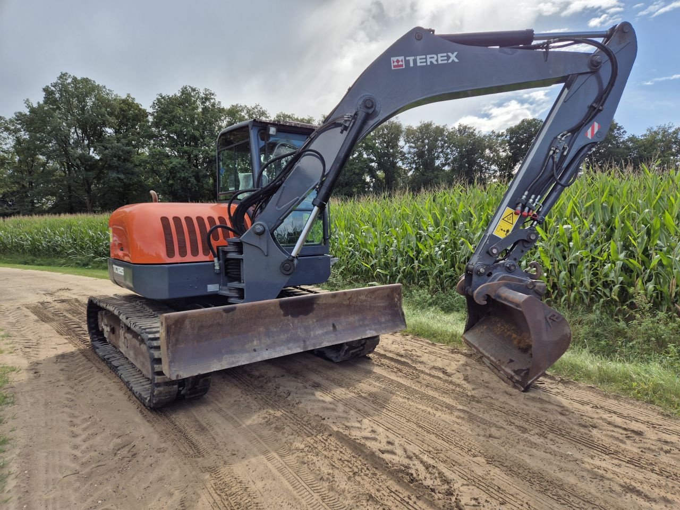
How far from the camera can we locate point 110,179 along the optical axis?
117ft

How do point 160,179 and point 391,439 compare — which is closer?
point 391,439

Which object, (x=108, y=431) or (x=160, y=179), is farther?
(x=160, y=179)

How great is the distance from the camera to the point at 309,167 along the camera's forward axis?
3.61 m

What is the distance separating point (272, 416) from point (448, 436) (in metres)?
1.35

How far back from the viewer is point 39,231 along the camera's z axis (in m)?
17.9

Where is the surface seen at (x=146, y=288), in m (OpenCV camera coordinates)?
(-1.85, 0.32, 3.79)

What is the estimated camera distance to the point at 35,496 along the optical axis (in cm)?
226

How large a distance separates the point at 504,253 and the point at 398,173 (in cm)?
3205

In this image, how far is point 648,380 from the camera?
339cm

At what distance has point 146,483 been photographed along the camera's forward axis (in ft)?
7.78

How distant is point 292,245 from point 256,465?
224 centimetres

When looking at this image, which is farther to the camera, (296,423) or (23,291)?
(23,291)

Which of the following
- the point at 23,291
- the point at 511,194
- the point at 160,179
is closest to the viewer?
the point at 511,194

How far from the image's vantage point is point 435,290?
268 inches

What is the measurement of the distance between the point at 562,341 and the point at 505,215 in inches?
45.4

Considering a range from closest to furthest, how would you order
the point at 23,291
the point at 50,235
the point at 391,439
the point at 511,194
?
the point at 391,439 < the point at 511,194 < the point at 23,291 < the point at 50,235

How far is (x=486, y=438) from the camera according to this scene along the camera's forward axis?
2.72m

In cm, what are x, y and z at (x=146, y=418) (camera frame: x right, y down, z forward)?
(-155, 132, 317)

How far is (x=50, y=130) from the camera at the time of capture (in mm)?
36031

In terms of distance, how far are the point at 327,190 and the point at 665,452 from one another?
9.93 feet

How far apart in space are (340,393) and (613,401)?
2.24 meters

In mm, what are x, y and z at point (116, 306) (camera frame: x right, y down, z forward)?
(-2377, 544, 4195)
